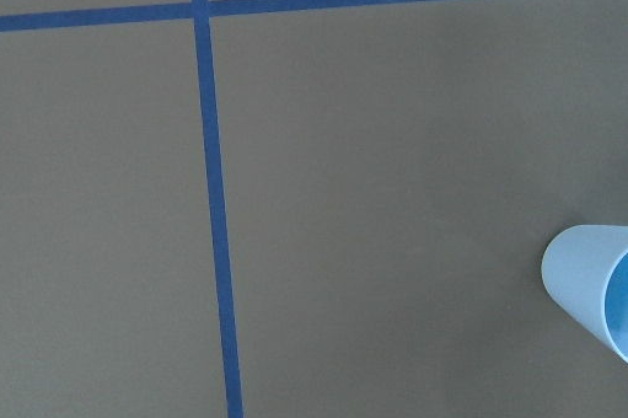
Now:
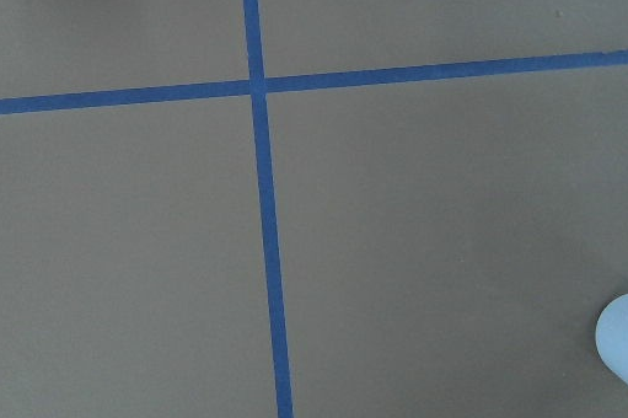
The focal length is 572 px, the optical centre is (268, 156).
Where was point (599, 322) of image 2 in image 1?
[545, 254]
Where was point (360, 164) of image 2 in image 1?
[307, 92]
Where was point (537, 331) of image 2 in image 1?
[483, 262]
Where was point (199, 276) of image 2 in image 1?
[140, 206]
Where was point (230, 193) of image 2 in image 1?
[172, 122]
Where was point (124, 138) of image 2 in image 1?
[60, 63]
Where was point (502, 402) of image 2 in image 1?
[446, 333]
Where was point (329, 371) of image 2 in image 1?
[274, 302]
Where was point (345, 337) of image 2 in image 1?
[290, 268]
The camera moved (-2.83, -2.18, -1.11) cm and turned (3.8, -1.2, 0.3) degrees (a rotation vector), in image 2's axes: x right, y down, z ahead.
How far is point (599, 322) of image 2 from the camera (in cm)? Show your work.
In image 1: (545, 254)
Lens distortion: small
Corrected for the turn = (545, 254) rotated by (-3.8, 1.2, -0.3) degrees = (565, 293)
Shift in x = 565 - 599 = -34 px
Pixels from centre = 565 - 268 = 297 px
Depth = (focal length × move right - pixels from centre × move ahead) / shift = (572 × (-2.83) - 297 × (-1.11)) / (-34) = (-1618.76 - (-329.67)) / (-34) = -1289.09 / (-34) = 37.9 cm
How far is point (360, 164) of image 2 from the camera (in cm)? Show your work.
In image 1: (307, 92)
Lens distortion: small
Corrected for the turn = (307, 92) rotated by (-3.8, 1.2, -0.3) degrees = (319, 130)
Shift in x = 319 - 360 = -41 px
Pixels from centre = 319 - 268 = 51 px
Depth = (focal length × move right - pixels from centre × move ahead) / shift = (572 × (-2.83) - 51 × (-1.11)) / (-41) = (-1618.76 - (-56.61)) / (-41) = -1562.15 / (-41) = 38.1 cm
